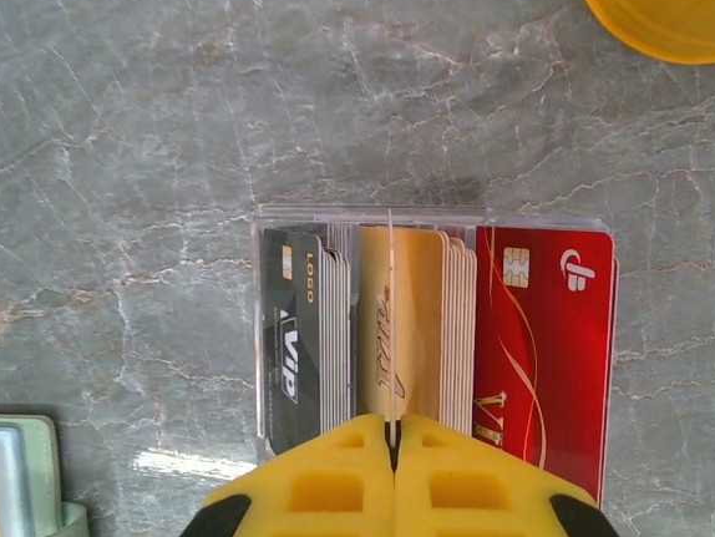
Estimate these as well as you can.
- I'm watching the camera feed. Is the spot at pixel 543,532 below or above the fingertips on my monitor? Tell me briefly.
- The spot at pixel 543,532 appears below the fingertips in the photo.
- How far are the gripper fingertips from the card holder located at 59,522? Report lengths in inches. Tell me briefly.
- About 8.4 inches from the card holder located at 59,522.
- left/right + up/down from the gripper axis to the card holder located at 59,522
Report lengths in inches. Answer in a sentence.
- In the gripper frame, pointing the fingers straight at the card holder located at 59,522 calls for a shift of 6.0 inches left and 5.1 inches down.
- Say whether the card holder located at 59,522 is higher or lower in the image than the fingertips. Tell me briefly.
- The card holder located at 59,522 is lower in the image.
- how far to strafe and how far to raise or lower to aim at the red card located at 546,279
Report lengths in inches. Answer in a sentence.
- Move the gripper 1.5 inches right and 0.4 inches up.
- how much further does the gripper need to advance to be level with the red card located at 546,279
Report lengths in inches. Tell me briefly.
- About 1.7 inches.
